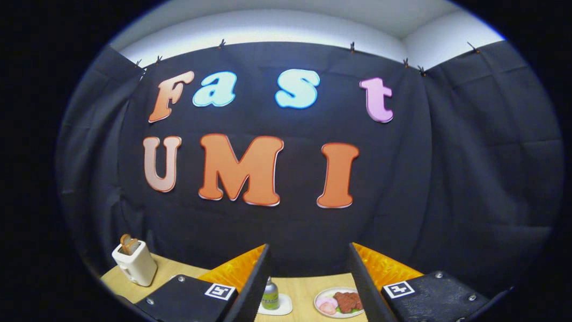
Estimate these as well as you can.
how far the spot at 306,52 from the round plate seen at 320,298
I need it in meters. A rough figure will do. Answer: ~1.27 meters.
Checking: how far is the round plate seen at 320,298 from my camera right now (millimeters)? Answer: ~435 millimeters.
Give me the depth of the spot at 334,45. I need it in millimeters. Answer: ~772 millimeters.
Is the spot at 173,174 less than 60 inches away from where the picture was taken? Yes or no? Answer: Yes.
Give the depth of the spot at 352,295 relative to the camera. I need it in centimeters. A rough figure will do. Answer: ~42 centimeters.
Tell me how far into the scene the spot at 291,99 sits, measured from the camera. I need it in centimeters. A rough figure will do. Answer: ~74 centimeters.
